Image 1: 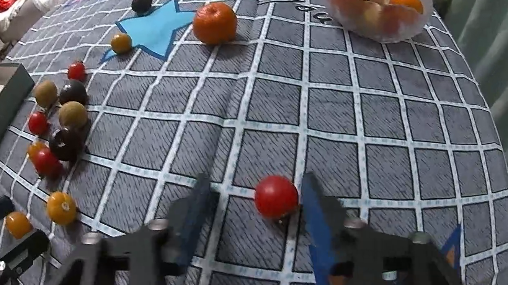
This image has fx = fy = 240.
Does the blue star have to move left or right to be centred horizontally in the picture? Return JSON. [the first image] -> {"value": "right"}
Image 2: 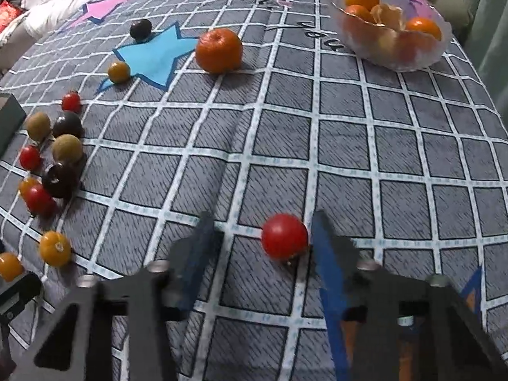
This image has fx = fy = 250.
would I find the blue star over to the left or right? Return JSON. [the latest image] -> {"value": "left"}
